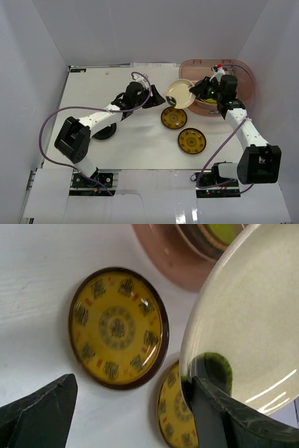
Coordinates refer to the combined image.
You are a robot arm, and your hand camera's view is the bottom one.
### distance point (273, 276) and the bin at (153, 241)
25.7 centimetres

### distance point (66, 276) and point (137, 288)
9.4 centimetres

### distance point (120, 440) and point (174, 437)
9.5 centimetres

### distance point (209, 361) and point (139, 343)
20.2 centimetres

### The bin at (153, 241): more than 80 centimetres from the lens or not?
no

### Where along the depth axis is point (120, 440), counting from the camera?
33.2 centimetres

